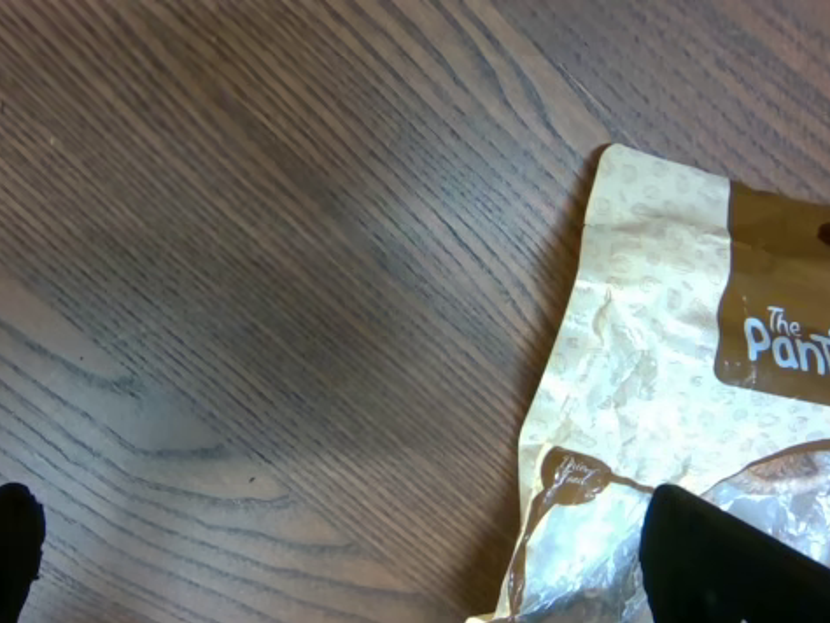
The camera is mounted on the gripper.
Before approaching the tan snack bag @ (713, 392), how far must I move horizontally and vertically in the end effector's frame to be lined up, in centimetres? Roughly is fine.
13cm to the right, 4cm down

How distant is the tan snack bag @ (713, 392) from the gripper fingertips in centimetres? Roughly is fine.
17cm

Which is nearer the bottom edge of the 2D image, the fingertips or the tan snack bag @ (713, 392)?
the fingertips

